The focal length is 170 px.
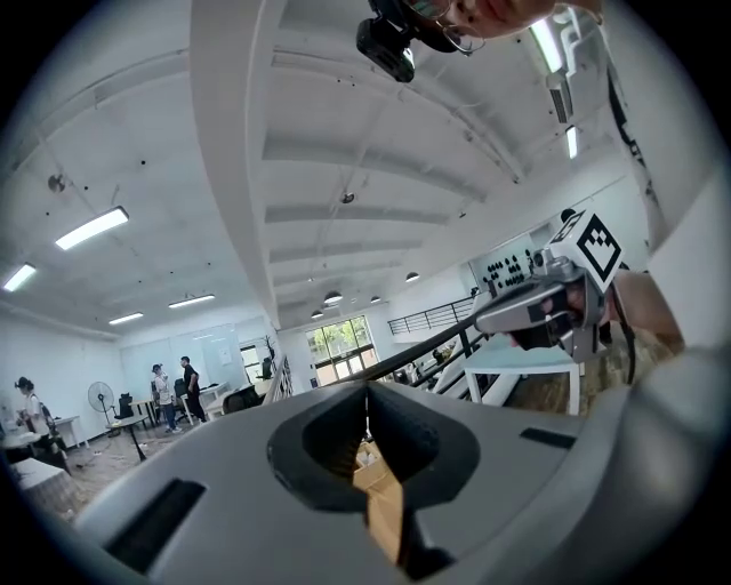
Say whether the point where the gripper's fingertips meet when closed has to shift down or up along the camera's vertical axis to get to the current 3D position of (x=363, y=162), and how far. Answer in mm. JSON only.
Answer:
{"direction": "up", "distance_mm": 2136}

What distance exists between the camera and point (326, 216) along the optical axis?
139.56 inches

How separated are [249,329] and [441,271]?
285.22 inches

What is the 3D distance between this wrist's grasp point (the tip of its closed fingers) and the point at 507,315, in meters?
0.161

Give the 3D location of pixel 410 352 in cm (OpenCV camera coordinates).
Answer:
(32.1, 40.1, 113.6)

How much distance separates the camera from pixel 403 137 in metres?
2.111

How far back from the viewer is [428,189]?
3.662 meters

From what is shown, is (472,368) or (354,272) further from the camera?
(354,272)

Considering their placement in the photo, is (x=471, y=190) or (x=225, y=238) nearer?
(x=225, y=238)

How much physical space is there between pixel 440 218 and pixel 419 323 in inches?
176.30

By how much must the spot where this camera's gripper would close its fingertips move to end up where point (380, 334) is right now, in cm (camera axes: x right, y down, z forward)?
(82.0, 190.3, 819.7)

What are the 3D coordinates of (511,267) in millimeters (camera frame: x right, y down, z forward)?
(5584, -1006, 5367)

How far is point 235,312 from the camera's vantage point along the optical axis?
4705 mm

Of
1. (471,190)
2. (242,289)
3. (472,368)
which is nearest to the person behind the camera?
(472,368)

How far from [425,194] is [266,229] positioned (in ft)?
12.598

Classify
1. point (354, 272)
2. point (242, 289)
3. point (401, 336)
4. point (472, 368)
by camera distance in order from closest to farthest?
point (472, 368)
point (242, 289)
point (354, 272)
point (401, 336)

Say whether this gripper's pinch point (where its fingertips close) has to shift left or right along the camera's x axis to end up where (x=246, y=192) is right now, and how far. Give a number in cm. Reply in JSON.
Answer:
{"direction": "left", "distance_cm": 69.9}

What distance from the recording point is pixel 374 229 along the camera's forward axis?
4.791 metres

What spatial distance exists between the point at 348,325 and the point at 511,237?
293.52 inches

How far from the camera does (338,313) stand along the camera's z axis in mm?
7792

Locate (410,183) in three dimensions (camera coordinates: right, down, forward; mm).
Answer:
(1020, -2434, 3338)

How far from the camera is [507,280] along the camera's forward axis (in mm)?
5562

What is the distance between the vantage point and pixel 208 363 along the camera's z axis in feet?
11.975

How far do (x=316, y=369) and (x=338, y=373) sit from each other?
1.041m

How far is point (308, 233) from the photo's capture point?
4.046 meters

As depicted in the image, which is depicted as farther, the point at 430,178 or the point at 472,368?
the point at 430,178

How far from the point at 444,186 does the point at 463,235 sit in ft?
8.602
